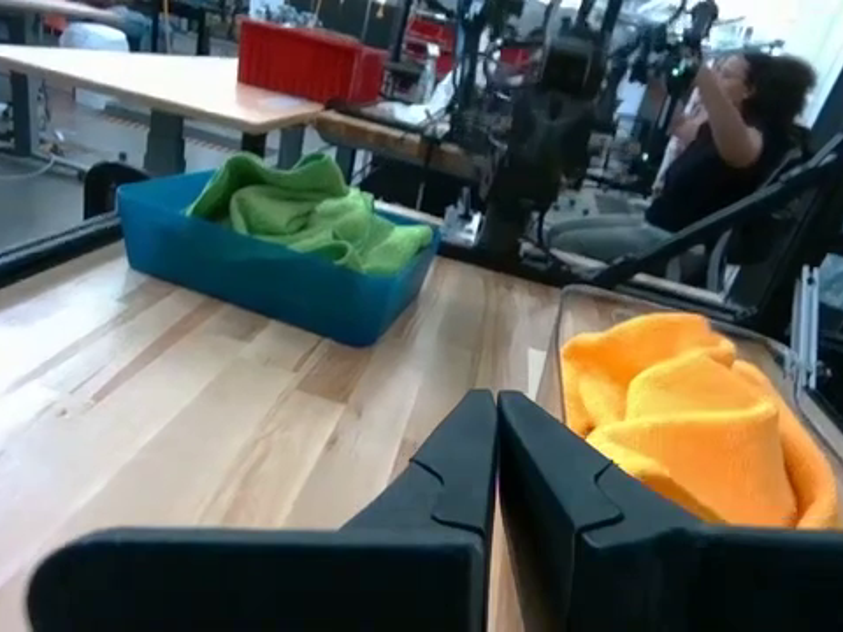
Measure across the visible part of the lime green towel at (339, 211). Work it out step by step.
Physical span ≈ 19.6 cm
Edges: (217, 172), (431, 241)
Span in the image = sqrt((431 - 217)^2 + (241 - 172)^2) = 225 px
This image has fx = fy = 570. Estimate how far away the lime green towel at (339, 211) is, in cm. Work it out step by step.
Distance = focal length * physical span / span in the image = 570 * 19.6 / 225 = 49.7 cm
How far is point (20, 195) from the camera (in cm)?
274.5
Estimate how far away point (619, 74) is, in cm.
56.6
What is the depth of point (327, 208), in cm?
51.6
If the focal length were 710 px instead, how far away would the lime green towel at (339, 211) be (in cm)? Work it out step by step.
Distance = focal length * physical span / span in the image = 710 * 19.6 / 225 = 61.8 cm
